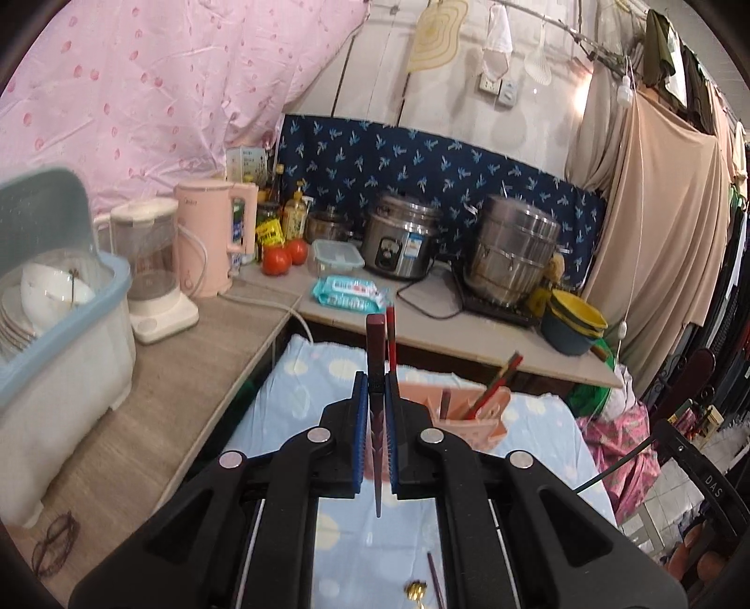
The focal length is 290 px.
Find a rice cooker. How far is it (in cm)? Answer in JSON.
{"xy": [399, 244], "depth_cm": 86.8}
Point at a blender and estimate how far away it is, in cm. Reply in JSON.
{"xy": [141, 227], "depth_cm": 33.3}
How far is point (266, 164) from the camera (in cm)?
103.0
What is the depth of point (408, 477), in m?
0.063
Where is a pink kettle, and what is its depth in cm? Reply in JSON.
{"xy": [209, 214], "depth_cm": 47.9}
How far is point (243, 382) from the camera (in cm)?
43.0
